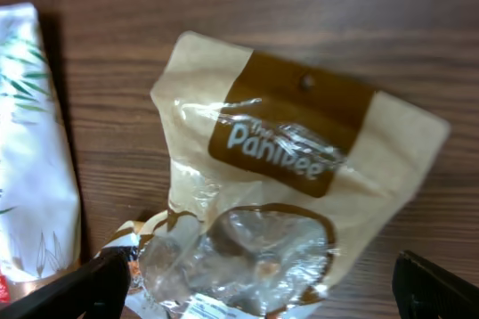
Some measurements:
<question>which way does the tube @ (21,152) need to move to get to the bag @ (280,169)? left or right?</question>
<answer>Right</answer>
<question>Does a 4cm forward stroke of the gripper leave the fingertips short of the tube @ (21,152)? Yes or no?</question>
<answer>Yes</answer>
